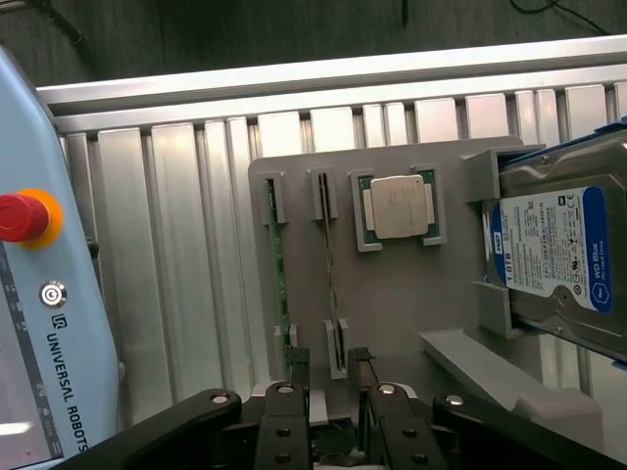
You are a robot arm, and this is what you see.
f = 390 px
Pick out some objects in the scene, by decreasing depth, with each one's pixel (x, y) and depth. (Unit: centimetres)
green RAM module: [274, 229]; 26.3 cm
silver hard drive: [556, 232]; 20.4 cm

